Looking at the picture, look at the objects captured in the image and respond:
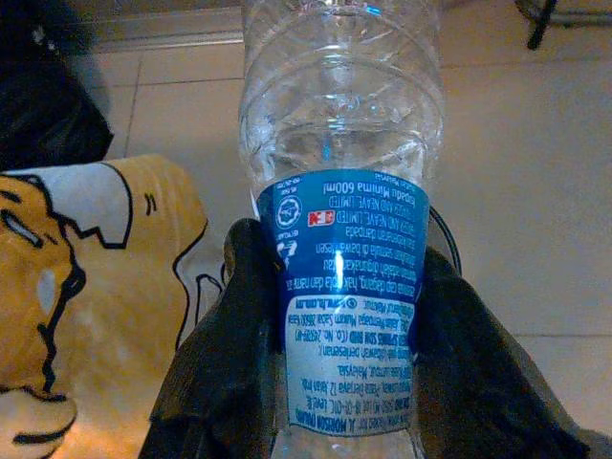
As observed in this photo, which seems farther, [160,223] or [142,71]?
[142,71]

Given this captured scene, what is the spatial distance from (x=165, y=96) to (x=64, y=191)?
64.3 cm

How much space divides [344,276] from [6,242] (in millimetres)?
230

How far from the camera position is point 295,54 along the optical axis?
9.7 centimetres

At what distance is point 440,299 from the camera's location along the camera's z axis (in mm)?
72

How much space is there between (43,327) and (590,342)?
0.739 meters

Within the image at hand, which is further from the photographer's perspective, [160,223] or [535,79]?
[535,79]

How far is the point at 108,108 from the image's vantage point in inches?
33.18

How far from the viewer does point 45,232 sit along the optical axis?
0.247m

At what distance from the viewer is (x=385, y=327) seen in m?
0.071

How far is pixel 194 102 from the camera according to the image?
2.715ft

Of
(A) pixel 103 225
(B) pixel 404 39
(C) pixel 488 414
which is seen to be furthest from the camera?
(A) pixel 103 225

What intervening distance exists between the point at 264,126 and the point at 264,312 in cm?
4.6

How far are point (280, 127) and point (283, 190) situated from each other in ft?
0.060

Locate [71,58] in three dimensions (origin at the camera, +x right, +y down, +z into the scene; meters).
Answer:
(-0.545, -0.392, 0.884)

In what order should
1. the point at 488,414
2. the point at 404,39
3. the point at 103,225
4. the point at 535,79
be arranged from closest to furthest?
the point at 488,414 → the point at 404,39 → the point at 103,225 → the point at 535,79

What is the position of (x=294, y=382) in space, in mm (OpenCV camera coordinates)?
(-3, 28, 71)

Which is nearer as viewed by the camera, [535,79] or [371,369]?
[371,369]

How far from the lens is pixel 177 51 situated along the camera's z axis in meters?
0.865

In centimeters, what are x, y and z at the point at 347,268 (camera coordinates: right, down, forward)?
(0.7, 0.7, 7.1)

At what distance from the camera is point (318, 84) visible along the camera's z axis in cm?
9.1

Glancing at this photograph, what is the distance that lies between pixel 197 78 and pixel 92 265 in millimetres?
671

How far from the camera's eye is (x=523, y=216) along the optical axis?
69.0 cm
